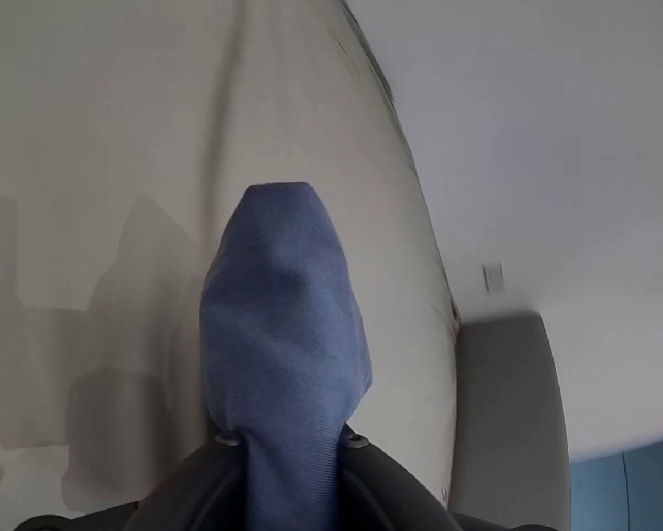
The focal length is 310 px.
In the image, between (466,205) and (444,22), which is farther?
(466,205)

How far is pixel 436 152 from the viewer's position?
124.7 cm

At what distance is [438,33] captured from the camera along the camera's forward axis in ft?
3.116

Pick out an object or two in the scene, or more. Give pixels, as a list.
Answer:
- shirt (284, 325)

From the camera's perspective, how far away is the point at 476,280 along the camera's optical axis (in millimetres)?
1565

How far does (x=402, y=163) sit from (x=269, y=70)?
0.791m

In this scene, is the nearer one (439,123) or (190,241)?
(190,241)

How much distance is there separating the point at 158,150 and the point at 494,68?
129.5 cm

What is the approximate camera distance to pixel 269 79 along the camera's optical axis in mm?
333

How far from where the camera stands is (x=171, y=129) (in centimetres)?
18.9

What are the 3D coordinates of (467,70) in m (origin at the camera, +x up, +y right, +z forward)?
(0.759, 0.545, 1.007)

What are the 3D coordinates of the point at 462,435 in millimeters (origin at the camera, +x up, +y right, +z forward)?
(-724, 588, 1158)

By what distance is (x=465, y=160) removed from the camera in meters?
1.229

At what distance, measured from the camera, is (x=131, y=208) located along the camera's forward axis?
15.3 centimetres

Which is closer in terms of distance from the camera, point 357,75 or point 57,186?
point 57,186

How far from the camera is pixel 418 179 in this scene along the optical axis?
1.341 metres

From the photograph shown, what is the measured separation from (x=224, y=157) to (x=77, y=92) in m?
0.130

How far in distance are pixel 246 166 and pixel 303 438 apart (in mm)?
239
